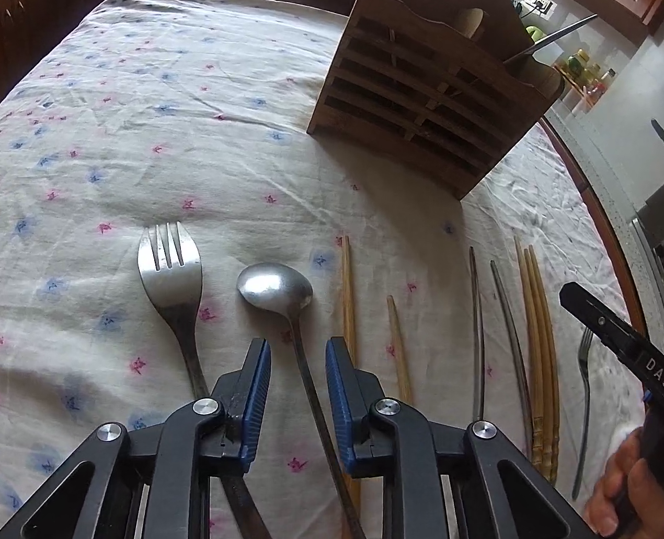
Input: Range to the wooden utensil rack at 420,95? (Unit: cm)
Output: The camera is 18.6 cm from the wooden utensil rack at 420,95.
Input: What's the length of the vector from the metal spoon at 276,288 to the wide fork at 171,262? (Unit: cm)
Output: It's about 4.9 cm.
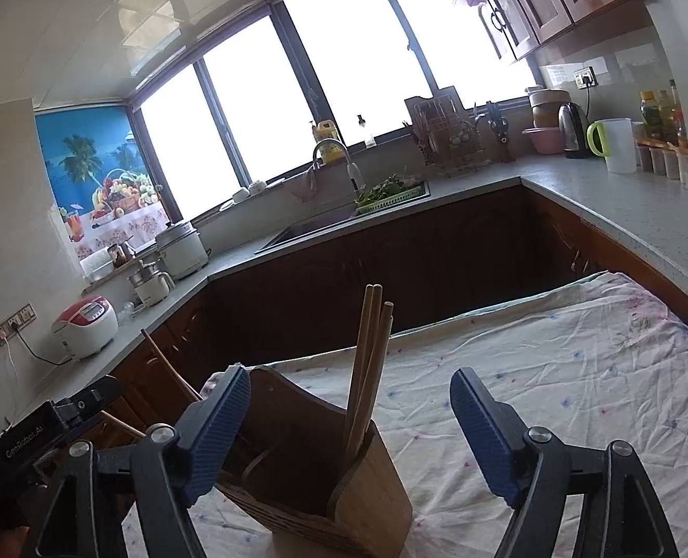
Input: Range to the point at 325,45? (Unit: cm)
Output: The camera is 154.9 cm from the point at 325,45.
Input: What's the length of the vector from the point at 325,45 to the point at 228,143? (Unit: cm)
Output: It's about 89.9 cm.
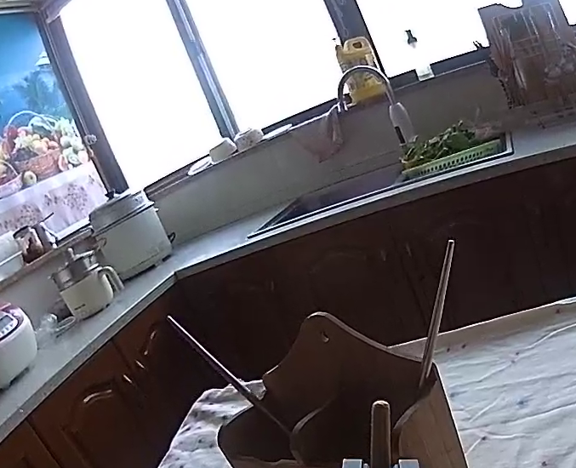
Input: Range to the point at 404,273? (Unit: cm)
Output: The camera is 139.2 cm from the point at 404,273.
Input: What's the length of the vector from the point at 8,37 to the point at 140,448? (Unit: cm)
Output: It's about 198.4 cm.
